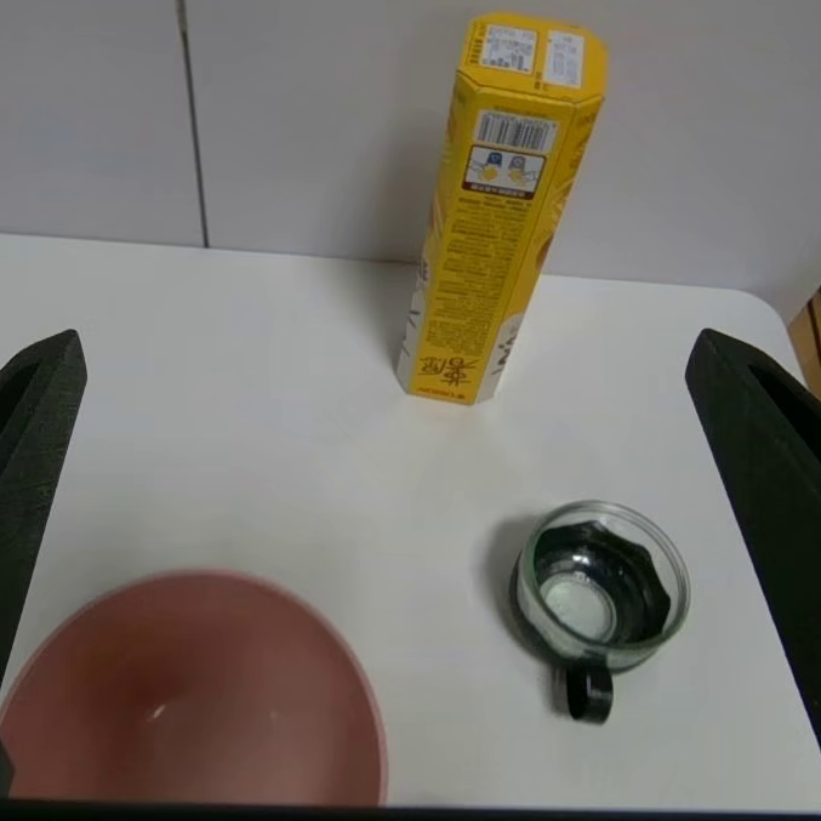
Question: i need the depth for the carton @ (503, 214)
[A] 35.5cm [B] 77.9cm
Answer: A

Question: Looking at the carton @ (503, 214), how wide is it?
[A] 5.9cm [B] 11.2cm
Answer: A

